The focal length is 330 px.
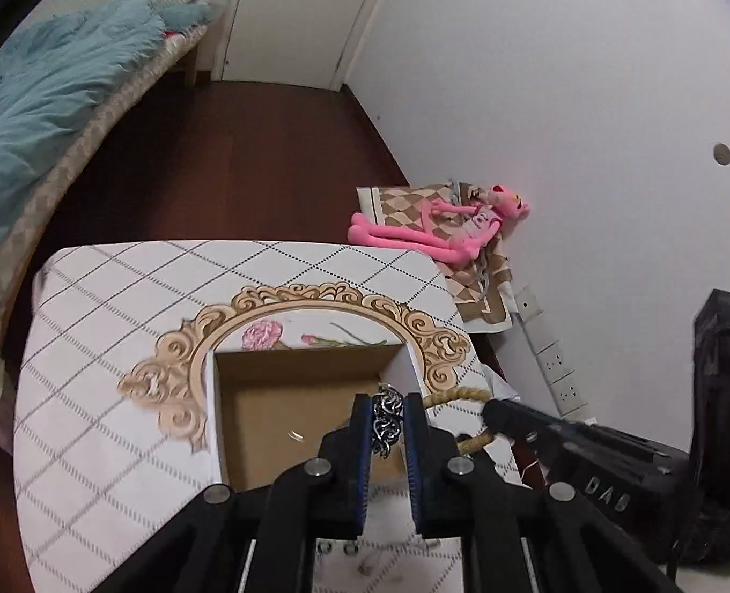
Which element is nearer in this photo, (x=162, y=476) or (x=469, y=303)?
(x=162, y=476)

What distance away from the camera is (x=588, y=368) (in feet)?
2.05

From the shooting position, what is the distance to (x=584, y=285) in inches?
25.23

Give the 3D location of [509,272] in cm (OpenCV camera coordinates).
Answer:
(40.1, -7.2, 85.3)

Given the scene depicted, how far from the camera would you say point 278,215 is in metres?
1.11

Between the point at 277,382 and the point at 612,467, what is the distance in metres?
0.28

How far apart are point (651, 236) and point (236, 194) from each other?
1256 millimetres

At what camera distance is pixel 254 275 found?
37.8 centimetres

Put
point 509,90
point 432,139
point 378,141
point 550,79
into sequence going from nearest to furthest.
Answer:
point 550,79 < point 509,90 < point 432,139 < point 378,141

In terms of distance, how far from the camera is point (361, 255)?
45.5 centimetres

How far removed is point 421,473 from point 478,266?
0.88 meters

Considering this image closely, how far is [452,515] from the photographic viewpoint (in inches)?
2.38

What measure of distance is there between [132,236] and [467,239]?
1007 millimetres

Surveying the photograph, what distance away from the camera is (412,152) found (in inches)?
51.96

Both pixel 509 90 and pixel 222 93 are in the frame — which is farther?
pixel 222 93

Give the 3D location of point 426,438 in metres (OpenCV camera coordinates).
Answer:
(0.018, 0.042, 0.089)

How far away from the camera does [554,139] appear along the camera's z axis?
2.215ft
